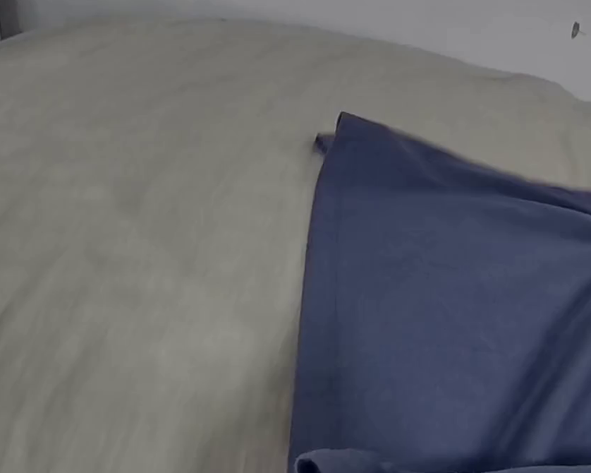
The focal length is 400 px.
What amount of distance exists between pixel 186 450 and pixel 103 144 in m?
0.300

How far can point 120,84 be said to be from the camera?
1.584ft

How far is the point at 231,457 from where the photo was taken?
15.4 cm

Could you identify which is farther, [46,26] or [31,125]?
[46,26]

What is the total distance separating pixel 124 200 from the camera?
0.286 meters

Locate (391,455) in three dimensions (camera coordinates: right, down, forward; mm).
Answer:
(41, 94, 151)

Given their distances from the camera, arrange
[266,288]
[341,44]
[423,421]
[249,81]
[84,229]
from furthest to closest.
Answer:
[341,44], [249,81], [84,229], [266,288], [423,421]

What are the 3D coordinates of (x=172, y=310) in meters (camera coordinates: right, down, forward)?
(-0.069, 0.039, 0.213)

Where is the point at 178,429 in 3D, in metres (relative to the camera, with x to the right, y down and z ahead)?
(-0.055, 0.085, 0.162)

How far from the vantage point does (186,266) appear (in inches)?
9.43

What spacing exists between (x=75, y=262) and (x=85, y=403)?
0.337 feet

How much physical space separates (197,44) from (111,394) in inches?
25.49

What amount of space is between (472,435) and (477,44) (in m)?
1.003

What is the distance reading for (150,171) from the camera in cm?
31.7

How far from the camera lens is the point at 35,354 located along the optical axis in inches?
7.27

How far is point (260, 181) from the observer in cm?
31.2

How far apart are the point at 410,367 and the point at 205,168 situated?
8.80 inches

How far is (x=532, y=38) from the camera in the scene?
833 mm

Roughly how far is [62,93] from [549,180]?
60.4 cm

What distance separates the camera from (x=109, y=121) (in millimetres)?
391

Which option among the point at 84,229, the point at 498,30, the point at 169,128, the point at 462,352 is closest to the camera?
the point at 462,352

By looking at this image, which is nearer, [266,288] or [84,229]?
[266,288]

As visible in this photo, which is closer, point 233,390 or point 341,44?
point 233,390
